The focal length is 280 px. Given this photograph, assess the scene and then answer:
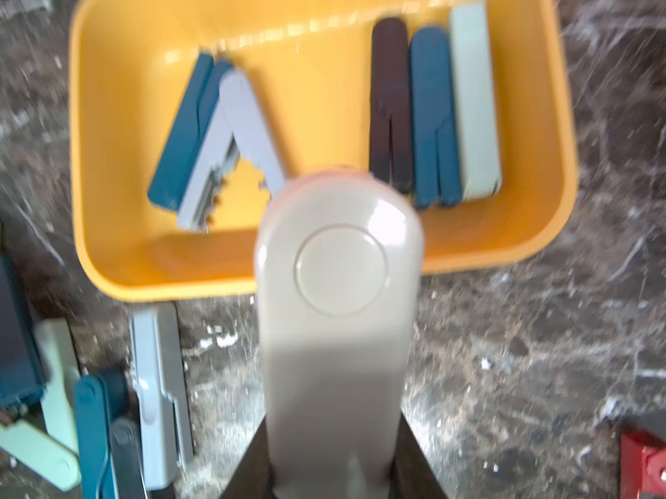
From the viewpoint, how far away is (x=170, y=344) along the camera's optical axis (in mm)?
253

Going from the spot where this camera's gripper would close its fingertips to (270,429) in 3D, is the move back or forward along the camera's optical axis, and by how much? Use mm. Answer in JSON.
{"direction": "back", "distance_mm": 32}

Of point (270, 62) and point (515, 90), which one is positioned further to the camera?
point (270, 62)

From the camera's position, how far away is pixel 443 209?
0.251m

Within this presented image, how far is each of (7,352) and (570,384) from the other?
0.487 metres

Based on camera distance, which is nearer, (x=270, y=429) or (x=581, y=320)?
(x=270, y=429)

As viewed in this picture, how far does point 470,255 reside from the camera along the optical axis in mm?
178

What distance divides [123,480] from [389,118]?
368mm

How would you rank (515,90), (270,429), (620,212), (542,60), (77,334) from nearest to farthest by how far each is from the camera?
(270,429)
(542,60)
(515,90)
(620,212)
(77,334)

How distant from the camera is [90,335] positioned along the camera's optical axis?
28.0cm

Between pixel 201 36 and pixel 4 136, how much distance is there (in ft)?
0.836

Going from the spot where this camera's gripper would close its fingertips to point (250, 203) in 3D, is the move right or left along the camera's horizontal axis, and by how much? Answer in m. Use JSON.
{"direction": "left", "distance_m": 0.079}

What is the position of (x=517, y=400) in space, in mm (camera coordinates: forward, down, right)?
(235, 118, 155)

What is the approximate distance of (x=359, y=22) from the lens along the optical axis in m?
0.270

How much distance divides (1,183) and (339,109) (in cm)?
38.0

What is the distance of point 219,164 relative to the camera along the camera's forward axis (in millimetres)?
256

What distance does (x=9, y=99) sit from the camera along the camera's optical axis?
0.314 meters

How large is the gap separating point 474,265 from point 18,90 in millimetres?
496

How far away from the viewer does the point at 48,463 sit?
24.3cm

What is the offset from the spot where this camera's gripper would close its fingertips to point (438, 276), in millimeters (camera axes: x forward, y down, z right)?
(156, -30, 95)

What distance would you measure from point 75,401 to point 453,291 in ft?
1.153

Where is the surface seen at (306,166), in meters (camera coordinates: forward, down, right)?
(0.266, -0.073, -0.025)

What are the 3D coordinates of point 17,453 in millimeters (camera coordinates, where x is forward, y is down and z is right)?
(247, 174, -290)

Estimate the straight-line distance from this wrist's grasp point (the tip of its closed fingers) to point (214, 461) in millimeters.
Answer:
237

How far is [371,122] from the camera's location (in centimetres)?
23.9

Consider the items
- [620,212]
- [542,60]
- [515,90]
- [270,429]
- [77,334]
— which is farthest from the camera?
[77,334]

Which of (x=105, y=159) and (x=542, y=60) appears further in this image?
(x=105, y=159)
